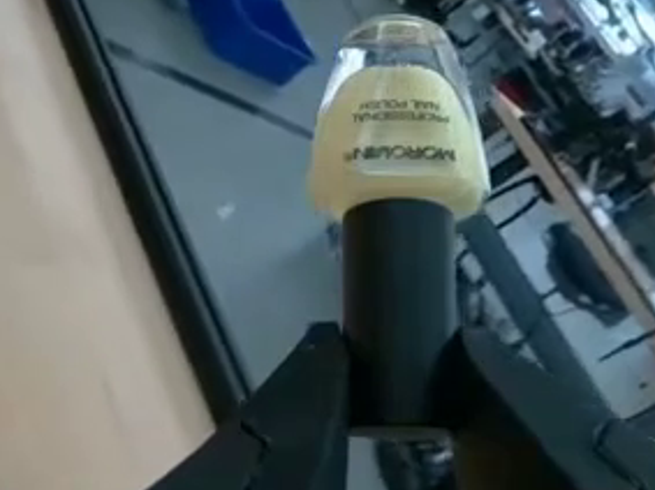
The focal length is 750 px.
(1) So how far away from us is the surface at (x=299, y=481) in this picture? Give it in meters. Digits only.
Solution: 0.062
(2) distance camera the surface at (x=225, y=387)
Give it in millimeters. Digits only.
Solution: 393
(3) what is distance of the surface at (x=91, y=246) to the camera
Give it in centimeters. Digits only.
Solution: 39.1
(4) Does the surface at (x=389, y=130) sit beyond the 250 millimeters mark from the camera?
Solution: no
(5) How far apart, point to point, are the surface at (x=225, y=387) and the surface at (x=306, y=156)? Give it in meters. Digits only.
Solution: 2.908
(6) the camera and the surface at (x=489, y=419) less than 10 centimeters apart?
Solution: yes
